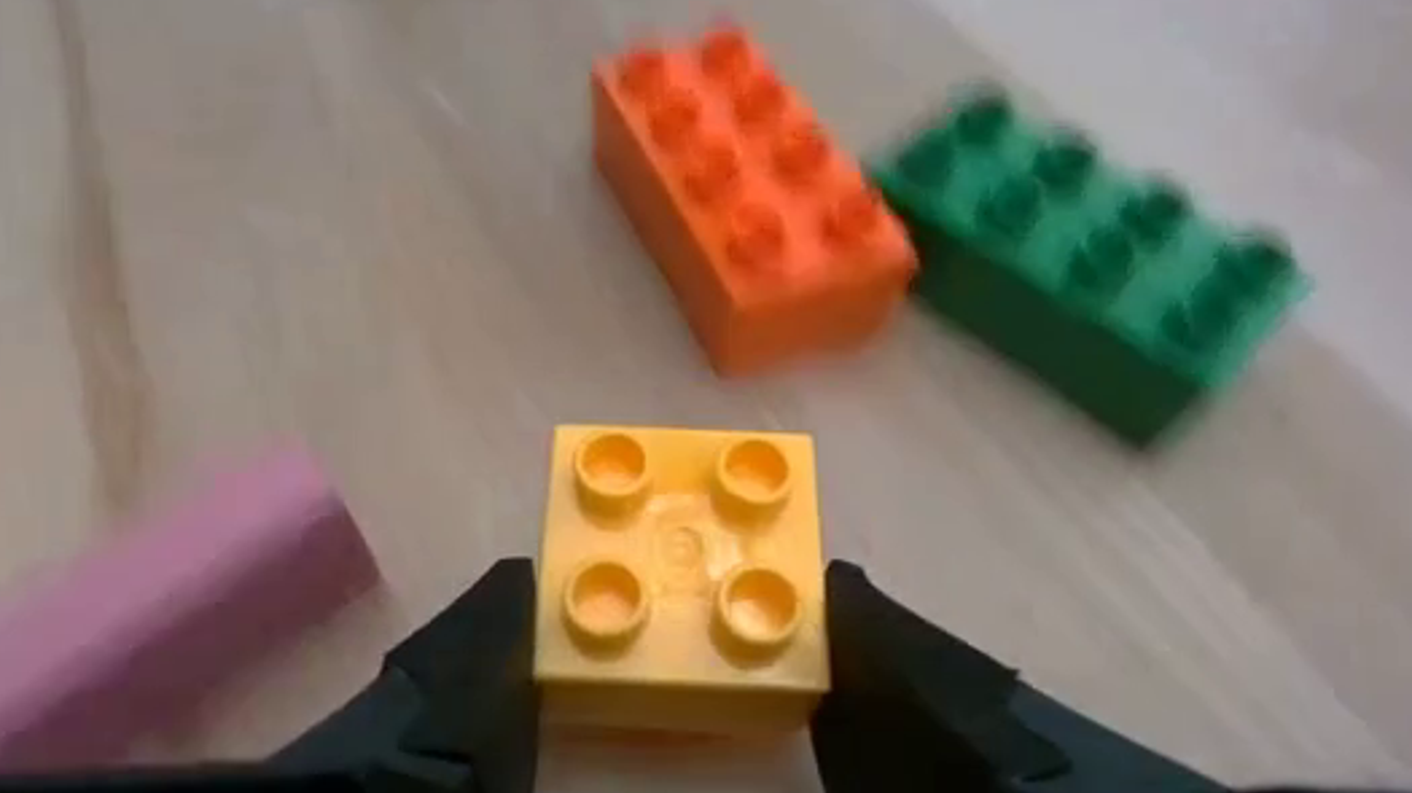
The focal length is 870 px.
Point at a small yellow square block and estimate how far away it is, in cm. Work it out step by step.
Position in the image: (684, 643)
Edge pixels: (679, 729), (690, 431)
Size in pixels = √((690 − 679)² + (729 − 431)²) = 298 px
Real size ≈ 3.4 cm
Depth = focal length × real size / size in pixels = 870 × 3.4 / 298 = 9.9 cm
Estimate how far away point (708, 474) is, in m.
0.103
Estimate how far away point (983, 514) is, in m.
0.131
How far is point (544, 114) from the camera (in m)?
0.184
